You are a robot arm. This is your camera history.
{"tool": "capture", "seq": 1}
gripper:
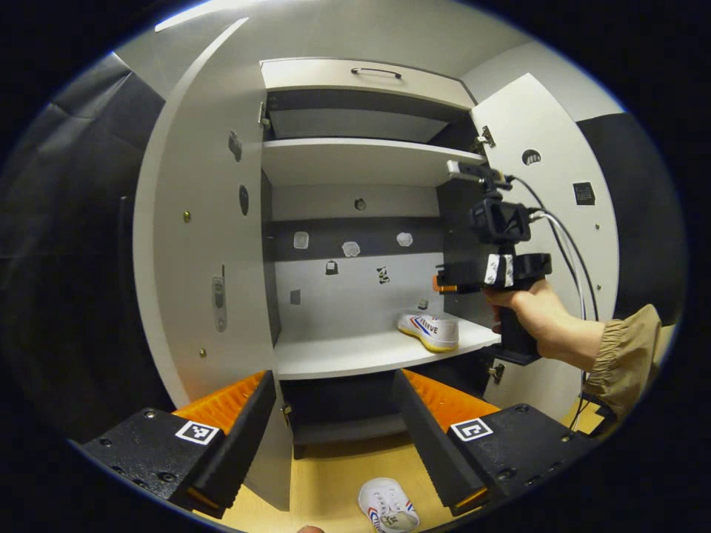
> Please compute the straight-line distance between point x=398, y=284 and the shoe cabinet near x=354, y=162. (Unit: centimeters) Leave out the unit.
39.9
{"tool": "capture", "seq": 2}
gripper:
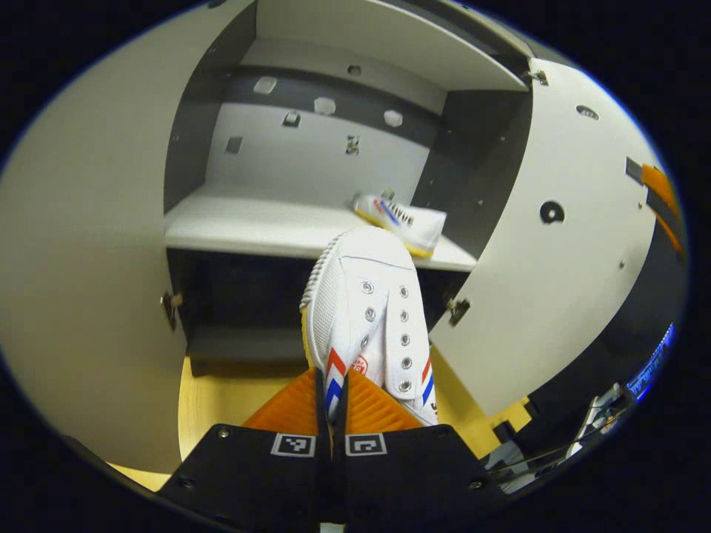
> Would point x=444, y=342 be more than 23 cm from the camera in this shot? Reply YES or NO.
YES.
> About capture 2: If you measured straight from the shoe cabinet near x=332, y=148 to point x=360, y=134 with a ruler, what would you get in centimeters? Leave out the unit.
7.6
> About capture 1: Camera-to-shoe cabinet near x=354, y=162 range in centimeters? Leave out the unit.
49.1
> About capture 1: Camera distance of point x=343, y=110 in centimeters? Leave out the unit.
45.7
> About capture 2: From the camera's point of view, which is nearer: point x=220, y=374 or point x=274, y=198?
point x=220, y=374
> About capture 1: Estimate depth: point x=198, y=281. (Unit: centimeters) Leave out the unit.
13.5
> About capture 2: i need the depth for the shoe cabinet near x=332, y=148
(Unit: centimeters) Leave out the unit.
44.5
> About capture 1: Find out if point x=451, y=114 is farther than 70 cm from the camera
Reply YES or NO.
NO.
